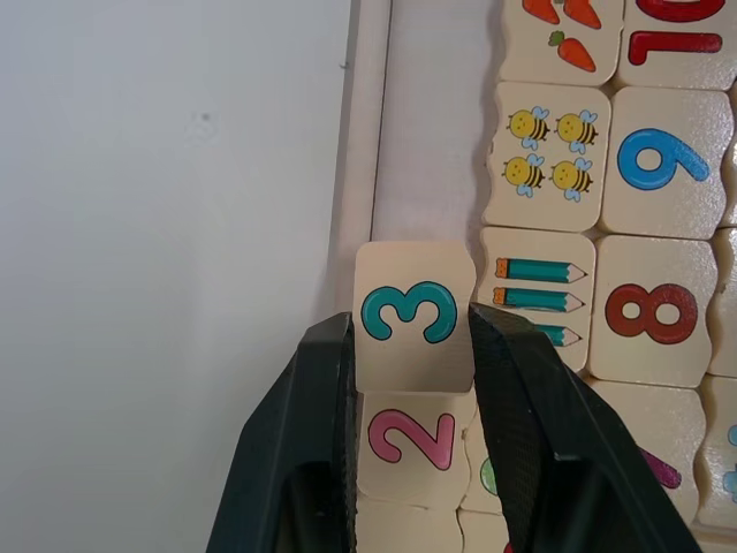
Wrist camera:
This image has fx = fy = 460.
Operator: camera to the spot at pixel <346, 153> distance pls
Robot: 11.9 cm
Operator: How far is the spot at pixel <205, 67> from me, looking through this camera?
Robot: 12.5 cm
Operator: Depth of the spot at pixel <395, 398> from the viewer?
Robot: 11.6 cm
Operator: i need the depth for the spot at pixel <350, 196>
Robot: 11.9 cm
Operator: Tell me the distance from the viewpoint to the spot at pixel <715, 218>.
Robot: 10.6 cm
